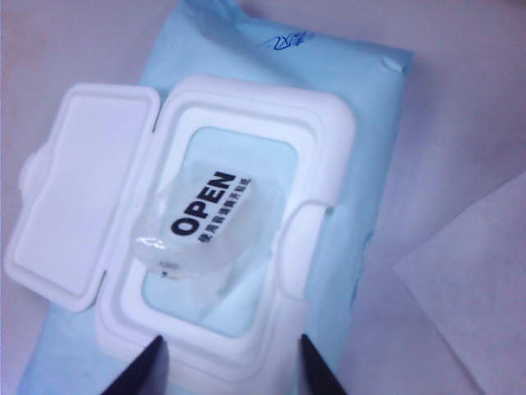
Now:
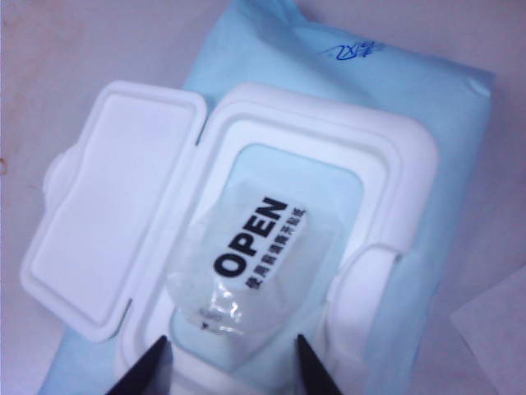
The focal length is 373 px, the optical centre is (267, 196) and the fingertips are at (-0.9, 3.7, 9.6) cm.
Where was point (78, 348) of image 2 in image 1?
[62, 320]
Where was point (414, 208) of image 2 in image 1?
[338, 168]
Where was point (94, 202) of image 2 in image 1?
[67, 192]
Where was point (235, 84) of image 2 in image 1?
[183, 76]
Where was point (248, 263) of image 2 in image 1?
[201, 224]
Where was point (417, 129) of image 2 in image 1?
[337, 102]
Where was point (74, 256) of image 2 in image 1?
[52, 241]
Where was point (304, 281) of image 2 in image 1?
[252, 237]
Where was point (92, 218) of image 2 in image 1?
[66, 206]
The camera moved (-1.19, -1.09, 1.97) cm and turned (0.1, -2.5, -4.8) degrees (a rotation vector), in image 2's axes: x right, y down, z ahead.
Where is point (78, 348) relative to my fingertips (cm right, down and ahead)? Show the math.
Same point in image 1: (62, 320)
Lens distortion: small
With the camera's turn undone = (62, 320) rotated by (-0.1, 2.5, 4.8) degrees = (73, 301)
Disparity in y = 301 - 348 = -47 px
Pixels from centre = 301 - 196 = 105 px
Depth = (focal length · move down - pixels from centre · move ahead) / disparity = (373 · (-1.09) - 105 · 1.97) / (-47) = (-406.57 - 206.85) / (-47) = -613.42 / (-47) = 13.1 cm
Right of the camera = (x - centre x) · depth / focal length = (78 - 267) · 13.1 / 373 = -6.6 cm
Down from the camera = (y - centre y) · depth / focal length = (348 - 196) · 13.1 / 373 = 5.3 cm
From the fingertips = (right, down, depth) - fingertips = (-6.6, 5.3, 13.1) - (-0.9, 3.7, 9.6) = (-5.7, 1.6, 3.5) cm
If I closed now, would that point be between the fingertips? no
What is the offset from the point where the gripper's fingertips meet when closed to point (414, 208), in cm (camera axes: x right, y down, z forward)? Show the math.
Same point in image 1: (338, 168)
Lens distortion: small
With the camera's turn undone = (338, 168) rotated by (-0.1, 2.5, 4.8) degrees = (357, 175)
Disparity in x = 357 - 414 = -57 px
Pixels from centre = 357 - 267 = 90 px
Depth = (focal length · move right - pixels from centre · move ahead) / disparity = (373 · (-1.19) - 90 · 1.97) / (-57) = (-443.87 - 177.3) / (-57) = -621.17 / (-57) = 10.9 cm
Right of the camera = (x - centre x) · depth / focal length = (414 - 267) · 10.9 / 373 = 4.3 cm
Down from the camera = (y - centre y) · depth / focal length = (208 - 196) · 10.9 / 373 = 0.4 cm
From the fingertips = (right, down, depth) - fingertips = (4.3, 0.4, 10.9) - (-0.9, 3.7, 9.6) = (5.2, -3.3, 1.3) cm
If I closed now, would that point be between the fingertips? no
